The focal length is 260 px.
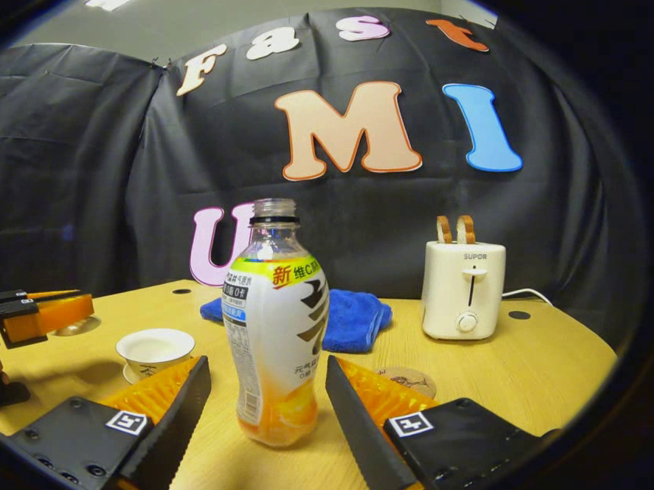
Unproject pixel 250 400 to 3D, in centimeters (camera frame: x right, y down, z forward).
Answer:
(-4.9, 12.8, 14.2)

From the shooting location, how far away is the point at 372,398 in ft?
0.306

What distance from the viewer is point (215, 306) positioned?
1.686 ft

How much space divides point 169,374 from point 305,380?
0.290ft

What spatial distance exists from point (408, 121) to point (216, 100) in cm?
73.5

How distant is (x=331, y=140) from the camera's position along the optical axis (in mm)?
695

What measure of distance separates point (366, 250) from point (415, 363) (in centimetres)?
42.3

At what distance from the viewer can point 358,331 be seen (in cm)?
44.3

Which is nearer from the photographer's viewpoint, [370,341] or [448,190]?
[370,341]

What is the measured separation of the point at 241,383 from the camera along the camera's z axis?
14.5 centimetres

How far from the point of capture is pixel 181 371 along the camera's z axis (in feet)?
0.329

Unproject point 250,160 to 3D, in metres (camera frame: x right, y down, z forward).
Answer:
(-0.245, -0.326, 0.773)

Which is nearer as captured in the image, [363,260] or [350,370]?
[350,370]

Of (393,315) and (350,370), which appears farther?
(393,315)

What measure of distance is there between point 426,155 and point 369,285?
455 millimetres

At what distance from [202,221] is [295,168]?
0.396 m

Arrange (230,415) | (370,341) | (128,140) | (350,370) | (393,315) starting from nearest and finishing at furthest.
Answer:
(350,370) < (230,415) < (370,341) < (393,315) < (128,140)

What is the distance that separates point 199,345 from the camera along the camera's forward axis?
37.1 centimetres

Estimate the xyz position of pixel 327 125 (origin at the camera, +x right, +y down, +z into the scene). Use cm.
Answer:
(1.9, -41.5, 69.0)

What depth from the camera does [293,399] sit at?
0.142 metres

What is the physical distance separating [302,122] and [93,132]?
0.961 meters

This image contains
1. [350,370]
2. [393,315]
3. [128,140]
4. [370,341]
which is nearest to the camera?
[350,370]

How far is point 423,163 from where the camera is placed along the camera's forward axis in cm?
63.3
